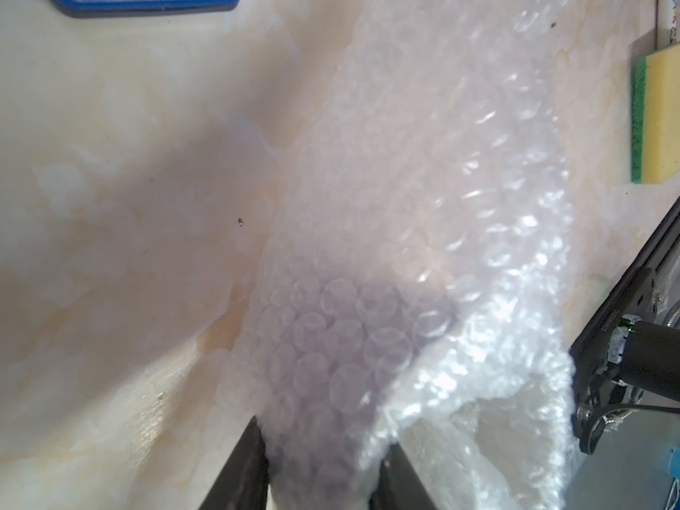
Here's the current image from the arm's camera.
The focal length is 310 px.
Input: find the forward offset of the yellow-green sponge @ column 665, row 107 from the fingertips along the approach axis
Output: Roughly 254 mm.
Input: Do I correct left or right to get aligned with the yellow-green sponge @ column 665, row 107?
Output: Right.
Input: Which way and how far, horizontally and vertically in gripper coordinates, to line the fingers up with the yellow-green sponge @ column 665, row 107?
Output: Right 334 mm, up 81 mm.
